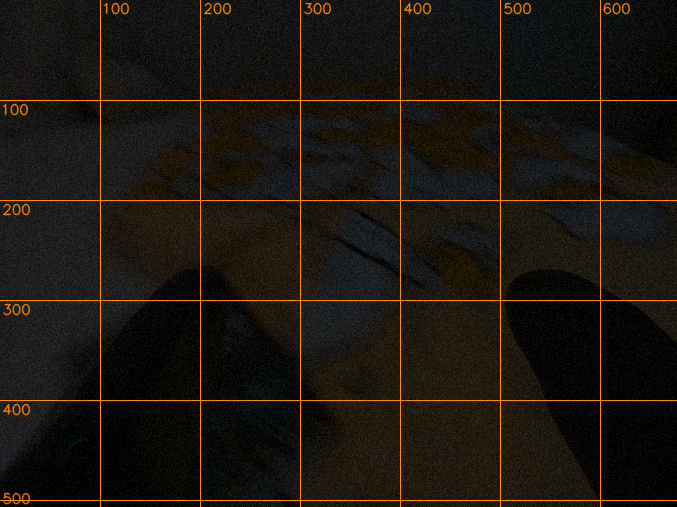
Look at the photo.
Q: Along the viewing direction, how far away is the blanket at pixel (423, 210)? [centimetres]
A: Roughly 51.3 cm.
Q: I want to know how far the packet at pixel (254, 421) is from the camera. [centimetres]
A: Roughly 25.2 cm.
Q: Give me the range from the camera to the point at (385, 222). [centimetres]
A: Roughly 49.3 cm.
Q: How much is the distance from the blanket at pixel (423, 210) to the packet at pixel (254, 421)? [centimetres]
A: Roughly 33.5 cm.
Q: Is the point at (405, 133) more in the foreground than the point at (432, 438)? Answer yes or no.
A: No.
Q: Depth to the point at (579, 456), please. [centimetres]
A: Roughly 8.1 cm.
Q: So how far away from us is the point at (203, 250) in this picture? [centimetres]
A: Roughly 38.6 cm.
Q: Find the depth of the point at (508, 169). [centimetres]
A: Roughly 61.2 cm.
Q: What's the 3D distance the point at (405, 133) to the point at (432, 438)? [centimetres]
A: Roughly 65.9 cm.
